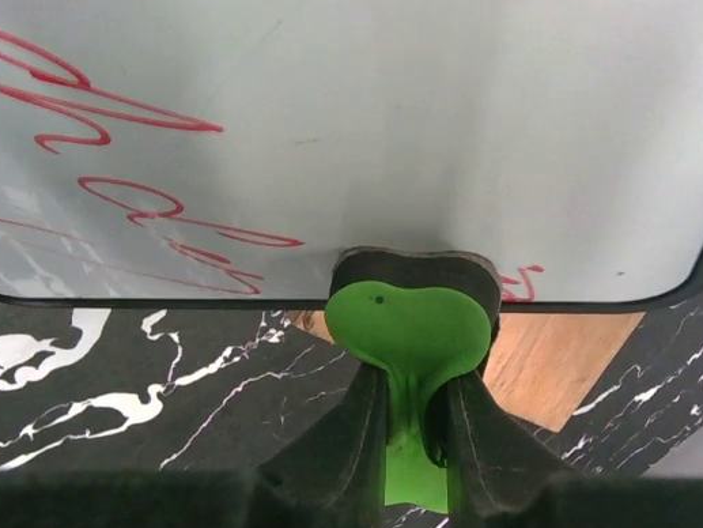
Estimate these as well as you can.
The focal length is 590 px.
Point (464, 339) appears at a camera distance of 12 cm.
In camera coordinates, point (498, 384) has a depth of 32 cm.
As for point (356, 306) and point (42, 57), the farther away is point (356, 306).
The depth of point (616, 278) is 12 cm.
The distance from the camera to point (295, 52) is 9 cm.
